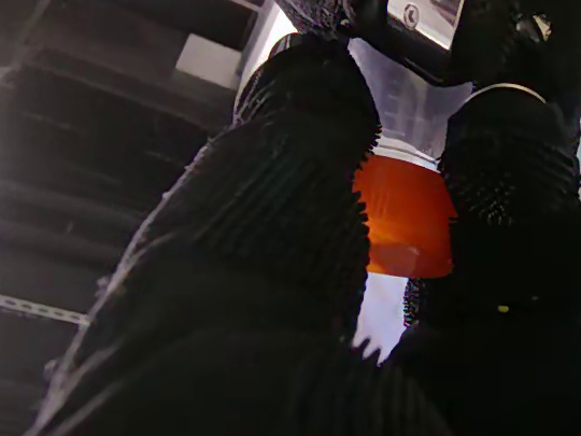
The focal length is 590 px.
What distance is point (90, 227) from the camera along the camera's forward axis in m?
3.529

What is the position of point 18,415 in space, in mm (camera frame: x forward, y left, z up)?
(2245, 857, -636)

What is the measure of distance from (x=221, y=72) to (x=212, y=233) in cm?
471.5

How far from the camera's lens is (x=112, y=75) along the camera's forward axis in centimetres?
401.3

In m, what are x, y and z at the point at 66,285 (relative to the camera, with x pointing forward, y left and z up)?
(3.195, 1.039, -0.312)

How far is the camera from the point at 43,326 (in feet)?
9.527

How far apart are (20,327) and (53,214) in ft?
2.574

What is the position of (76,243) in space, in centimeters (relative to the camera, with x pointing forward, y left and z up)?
(342.5, 107.1, -12.0)

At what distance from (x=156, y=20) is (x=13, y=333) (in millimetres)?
2824

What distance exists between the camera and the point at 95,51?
14.279 feet

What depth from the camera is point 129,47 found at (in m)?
4.536

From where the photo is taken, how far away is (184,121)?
4.119 meters

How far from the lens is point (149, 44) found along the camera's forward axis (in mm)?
4665

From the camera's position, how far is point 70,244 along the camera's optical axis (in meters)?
3.406

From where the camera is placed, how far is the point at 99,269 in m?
3.359
